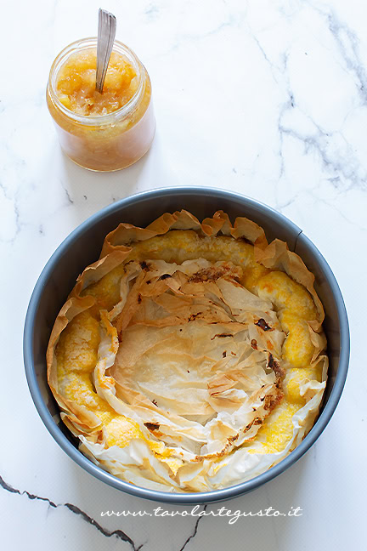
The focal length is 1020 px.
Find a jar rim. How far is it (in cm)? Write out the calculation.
Position in the image: (98, 117)
Edges: (50, 70), (142, 93)
Span in pixels = √((142 − 50)² + (93 − 70)²) = 95 px
True span ≈ 7.1 cm
Depth = focal length × true span ÷ span in pixels = 1020 × 7.1 ÷ 95 = 76.2 cm
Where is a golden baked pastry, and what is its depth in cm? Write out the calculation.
Position in the image: (189, 354)
Edges: (93, 458), (286, 247)
Span in pixels = √((286 − 93)² + (458 − 247)²) = 286 px
True span ≈ 21.2 cm
Depth = focal length × true span ÷ span in pixels = 1020 × 21.2 ÷ 286 = 75.6 cm
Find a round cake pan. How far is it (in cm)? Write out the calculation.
Position in the image: (89, 253)
Edges: (25, 320), (344, 312)
Span in pixels = √((344 − 25)² + (320 − 312)²) = 319 px
True span ≈ 23.0 cm
Depth = focal length × true span ÷ span in pixels = 1020 × 23.0 ÷ 319 = 73.5 cm
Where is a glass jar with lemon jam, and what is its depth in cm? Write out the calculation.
Position in the image: (98, 113)
Edges: (80, 40), (121, 167)
Span in pixels = √((121 − 80)² + (167 − 40)²) = 133 px
True span ≈ 10.0 cm
Depth = focal length × true span ÷ span in pixels = 1020 × 10.0 ÷ 133 = 76.7 cm
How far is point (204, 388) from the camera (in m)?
0.76
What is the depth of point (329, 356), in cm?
74.1
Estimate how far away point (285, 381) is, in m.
0.74
